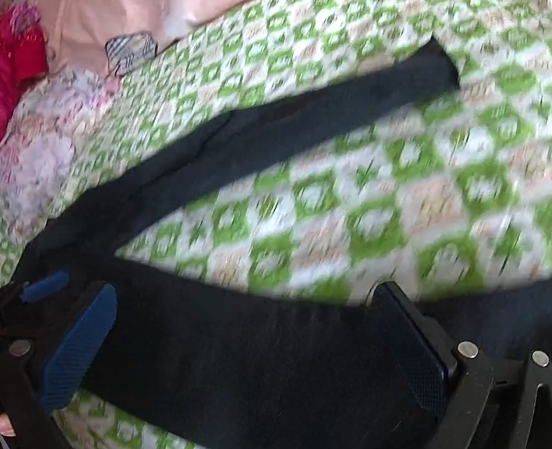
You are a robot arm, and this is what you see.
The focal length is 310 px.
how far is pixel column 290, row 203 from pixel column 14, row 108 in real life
It's about 81.0 centimeters.

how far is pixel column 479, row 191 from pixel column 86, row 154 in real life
It's about 64.5 centimeters.

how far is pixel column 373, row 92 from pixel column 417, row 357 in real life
It's about 22.0 centimeters.

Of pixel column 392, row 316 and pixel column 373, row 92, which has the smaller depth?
Pixel column 392, row 316, by the look of it.

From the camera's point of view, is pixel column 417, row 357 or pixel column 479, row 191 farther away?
Pixel column 479, row 191 is farther.

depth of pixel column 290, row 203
24.9 centimeters or so.

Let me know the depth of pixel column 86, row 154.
53.1 centimeters from the camera.

